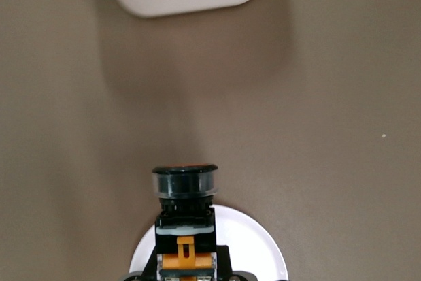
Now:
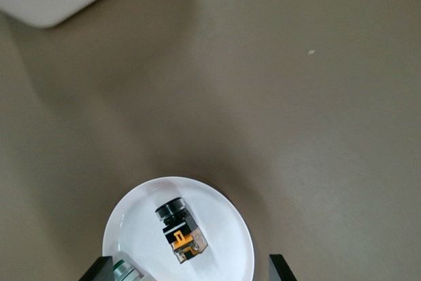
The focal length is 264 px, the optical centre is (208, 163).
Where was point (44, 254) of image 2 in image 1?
[56, 244]
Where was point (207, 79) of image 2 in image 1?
[285, 125]
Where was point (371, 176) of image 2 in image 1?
[404, 262]
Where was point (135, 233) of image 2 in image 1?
hidden
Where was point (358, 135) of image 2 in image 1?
[404, 222]
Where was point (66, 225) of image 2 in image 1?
[92, 220]
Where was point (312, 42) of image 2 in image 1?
[387, 127]
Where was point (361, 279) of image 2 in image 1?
out of view
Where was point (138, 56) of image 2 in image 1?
[223, 78]
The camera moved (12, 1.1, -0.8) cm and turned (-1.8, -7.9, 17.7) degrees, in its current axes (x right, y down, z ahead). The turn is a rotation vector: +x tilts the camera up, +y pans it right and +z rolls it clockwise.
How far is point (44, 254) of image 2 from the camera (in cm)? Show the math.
Match in image 1: (56, 244)
Lens distortion: small
Without the rotation = (56, 244) rotated by (1.8, 7.9, -17.7) degrees = (130, 265)
Parallax in x = 130 - 44 = 86 px
Pixels from centre = 130 - 208 = -78 px
Depth = (focal length * move right - pixels from centre * move ahead) / parallax = (264 * 12 - (-78) * (-0.8)) / 86 = (3168 - 62.4) / 86 = 3105.6 / 86 = 36.1 cm
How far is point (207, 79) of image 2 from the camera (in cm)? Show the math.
Match in image 1: (285, 125)
Lens distortion: small
Without the rotation = (285, 125) rotated by (1.8, 7.9, -17.7) degrees = (309, 86)
Parallax in x = 309 - 207 = 102 px
Pixels from centre = 309 - 208 = 101 px
Depth = (focal length * move right - pixels from centre * move ahead) / parallax = (264 * 12 - 101 * (-0.8)) / 102 = (3168 - (-80.8)) / 102 = 3248.8 / 102 = 31.9 cm
